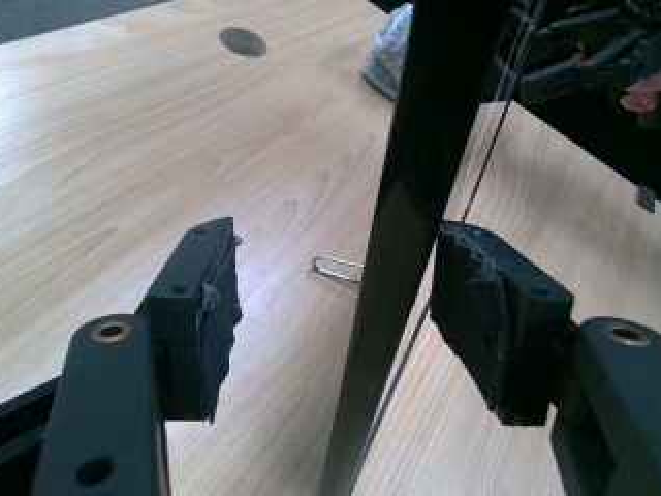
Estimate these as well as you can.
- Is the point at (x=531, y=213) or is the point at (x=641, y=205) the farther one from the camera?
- the point at (x=641, y=205)
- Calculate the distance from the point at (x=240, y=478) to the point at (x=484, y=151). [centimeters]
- ~39.5cm
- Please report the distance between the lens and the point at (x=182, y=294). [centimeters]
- ~7.5cm
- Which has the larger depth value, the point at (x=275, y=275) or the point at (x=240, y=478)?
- the point at (x=275, y=275)
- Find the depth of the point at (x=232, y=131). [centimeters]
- ~36.1cm
